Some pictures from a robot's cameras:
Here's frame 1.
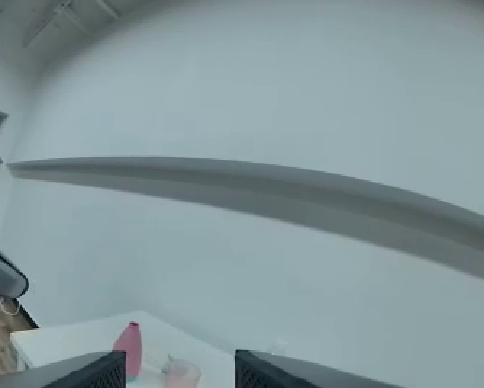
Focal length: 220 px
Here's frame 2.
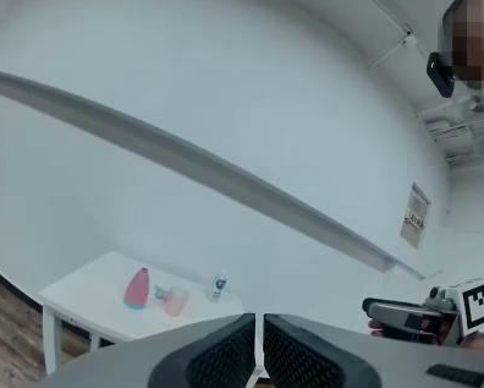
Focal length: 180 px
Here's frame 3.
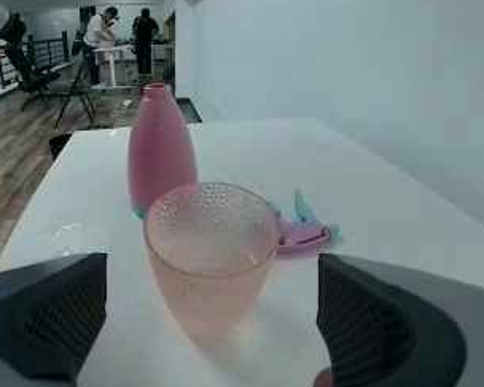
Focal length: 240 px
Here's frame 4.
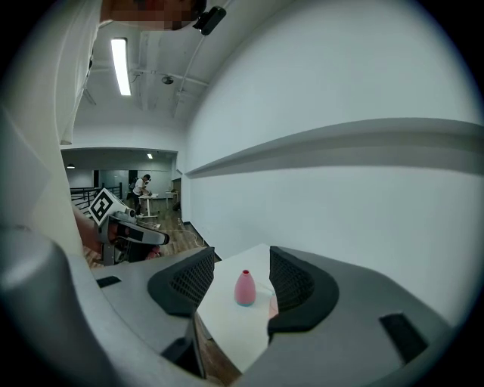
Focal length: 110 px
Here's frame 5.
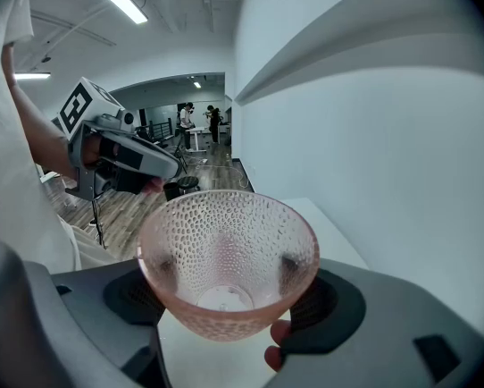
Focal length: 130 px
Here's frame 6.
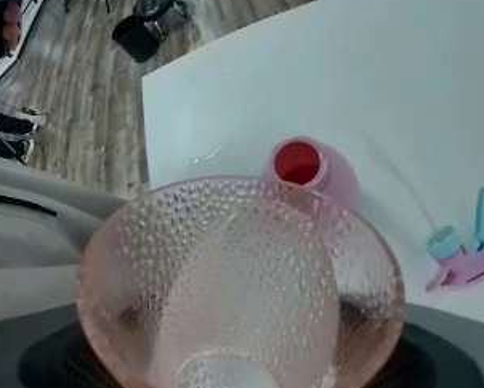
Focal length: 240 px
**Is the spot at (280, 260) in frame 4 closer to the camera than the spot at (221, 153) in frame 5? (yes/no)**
Yes

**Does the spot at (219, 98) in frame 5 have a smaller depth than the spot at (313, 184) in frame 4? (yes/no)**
No

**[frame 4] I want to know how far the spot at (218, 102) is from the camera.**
128.2 cm

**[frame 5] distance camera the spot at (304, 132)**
72.1 cm

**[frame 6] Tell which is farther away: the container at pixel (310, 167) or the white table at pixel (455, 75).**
The white table

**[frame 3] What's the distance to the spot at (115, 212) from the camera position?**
27.4 cm

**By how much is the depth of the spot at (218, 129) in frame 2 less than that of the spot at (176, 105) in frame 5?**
297.0 cm

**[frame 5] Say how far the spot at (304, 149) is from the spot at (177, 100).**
509.4 cm

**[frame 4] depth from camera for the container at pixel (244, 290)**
32.9 cm

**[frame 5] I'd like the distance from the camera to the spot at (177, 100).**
386.9 cm

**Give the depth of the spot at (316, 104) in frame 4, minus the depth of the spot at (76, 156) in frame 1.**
-83.4 cm

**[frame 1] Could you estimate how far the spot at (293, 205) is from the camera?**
90.9 cm

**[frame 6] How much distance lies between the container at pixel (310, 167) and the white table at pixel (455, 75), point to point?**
27.2 cm

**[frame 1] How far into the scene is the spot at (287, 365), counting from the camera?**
8.2 cm

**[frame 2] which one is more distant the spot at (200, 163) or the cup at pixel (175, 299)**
The spot at (200, 163)

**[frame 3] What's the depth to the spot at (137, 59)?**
388.4 cm

